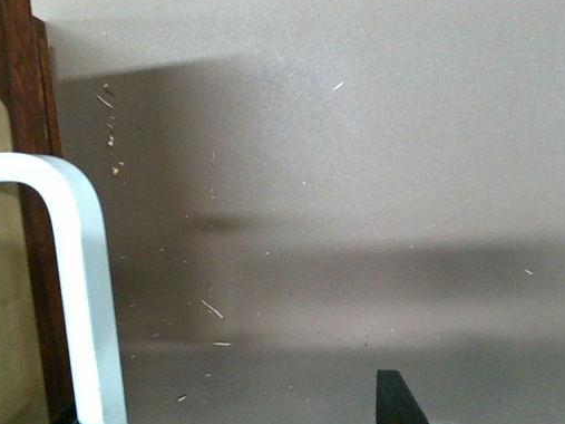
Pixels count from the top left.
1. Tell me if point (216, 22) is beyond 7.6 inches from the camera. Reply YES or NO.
YES.
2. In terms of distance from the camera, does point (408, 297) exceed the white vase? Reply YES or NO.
This photo doesn't show any white vase.
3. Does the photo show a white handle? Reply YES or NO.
YES.
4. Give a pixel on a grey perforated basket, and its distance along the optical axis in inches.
I can't see the grey perforated basket here.
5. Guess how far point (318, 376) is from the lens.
10.1 inches.
